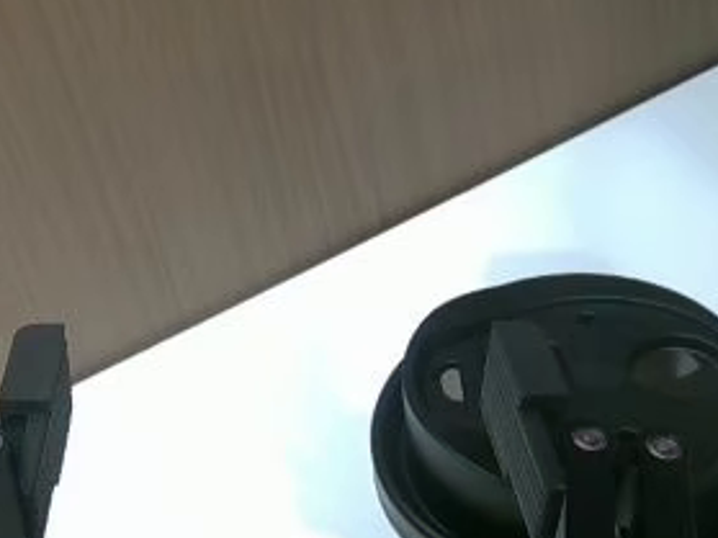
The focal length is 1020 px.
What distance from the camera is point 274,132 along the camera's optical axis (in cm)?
43.6

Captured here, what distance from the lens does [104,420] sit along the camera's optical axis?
412mm

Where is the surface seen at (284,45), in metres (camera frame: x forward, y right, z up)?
(0.421, -0.031, 0.094)

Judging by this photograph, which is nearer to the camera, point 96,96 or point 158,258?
point 96,96

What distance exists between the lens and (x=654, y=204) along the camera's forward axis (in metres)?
0.465

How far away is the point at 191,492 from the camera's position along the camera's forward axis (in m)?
0.370

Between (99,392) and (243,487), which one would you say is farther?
(99,392)

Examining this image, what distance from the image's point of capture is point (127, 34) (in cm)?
38.1

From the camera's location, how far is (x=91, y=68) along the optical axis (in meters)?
0.379

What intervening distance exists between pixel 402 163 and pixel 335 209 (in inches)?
1.55

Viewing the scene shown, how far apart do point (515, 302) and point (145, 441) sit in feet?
0.661

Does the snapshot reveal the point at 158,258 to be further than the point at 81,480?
Yes

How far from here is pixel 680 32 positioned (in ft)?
1.775

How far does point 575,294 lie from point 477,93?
257 mm

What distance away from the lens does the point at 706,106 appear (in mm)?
525

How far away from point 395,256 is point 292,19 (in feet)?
0.393

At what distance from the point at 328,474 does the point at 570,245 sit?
0.156 m

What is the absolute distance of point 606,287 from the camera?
0.803ft

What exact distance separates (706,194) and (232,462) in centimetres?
24.0

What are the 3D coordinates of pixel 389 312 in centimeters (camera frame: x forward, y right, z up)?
(43.7, 1.2, -1.8)

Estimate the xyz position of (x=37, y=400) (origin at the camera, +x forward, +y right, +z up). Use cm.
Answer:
(15.9, -5.1, -2.1)
